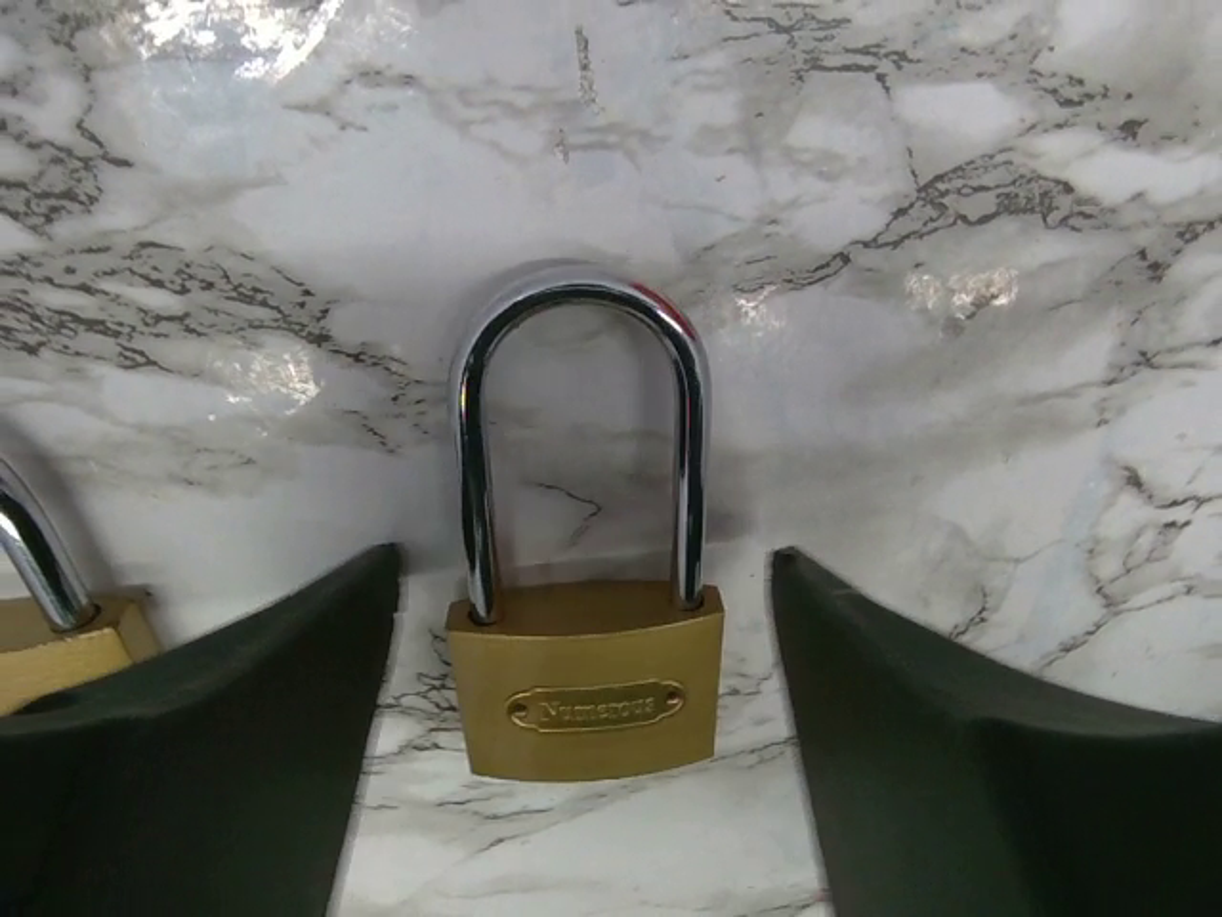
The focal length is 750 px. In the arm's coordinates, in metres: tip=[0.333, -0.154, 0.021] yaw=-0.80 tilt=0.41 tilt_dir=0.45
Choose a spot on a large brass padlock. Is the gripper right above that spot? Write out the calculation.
Large brass padlock: at (587, 679)
Spot straight below the gripper: (580, 541)
Gap right in the image ~ -0.001 m
Gap up in the image ~ -0.024 m
Image right, in the arm's axes = (cos(yaw), sin(yaw)) = (cos(-0.80), sin(-0.80)) = (0.697, -0.717)
Image up, in the arm's axes = (-sin(yaw), cos(yaw)) = (0.717, 0.697)
Move = gap right * image right + gap up * image up = -0.001 * (0.697, -0.717) + (-0.024) * (0.717, 0.697) = (-0.018, -0.016) m
Target = tip + move = (0.333, -0.154) + (-0.018, -0.016) = (0.315, -0.170) m
Length of the move = sqrt((-0.018)**2 + (-0.016)**2) = 0.024 m
Lined up (within 0.02 m)? 0.024 >= 0.02, so no
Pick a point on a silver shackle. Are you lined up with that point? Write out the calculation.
Silver shackle: at (31, 543)
Spot straight below the gripper: (580, 541)
Gap right in the image ~ -0.097 m
Gap up in the image ~ 0.013 m
Image right, in the arm's axes = (cos(yaw), sin(yaw)) = (cos(-0.80), sin(-0.80)) = (0.697, -0.717)
Image up, in the arm's axes = (-sin(yaw), cos(yaw)) = (0.717, 0.697)
Move = gap right * image right + gap up * image up = -0.097 * (0.697, -0.717) + 0.013 * (0.717, 0.697) = (-0.058, 0.079) m
Target = tip + move = (0.333, -0.154) + (-0.058, 0.079) = (0.275, -0.075) m
Length of the move = sqrt((-0.058)**2 + 0.079**2) = 0.098 m
Lined up (within 0.02 m)? 0.098 >= 0.02, so no
